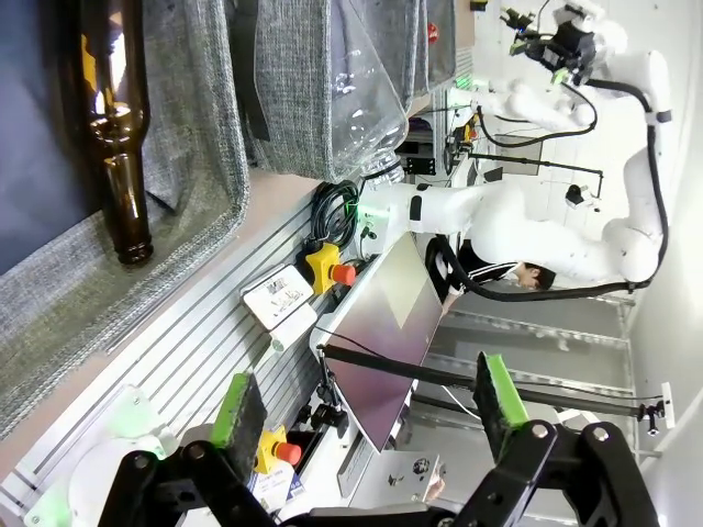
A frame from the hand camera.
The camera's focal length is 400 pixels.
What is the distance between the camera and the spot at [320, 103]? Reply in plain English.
The depth is 287mm.
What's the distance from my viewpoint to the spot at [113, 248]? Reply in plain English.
Roughly 237mm from the viewpoint.
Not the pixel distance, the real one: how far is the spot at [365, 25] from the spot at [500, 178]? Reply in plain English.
2424mm
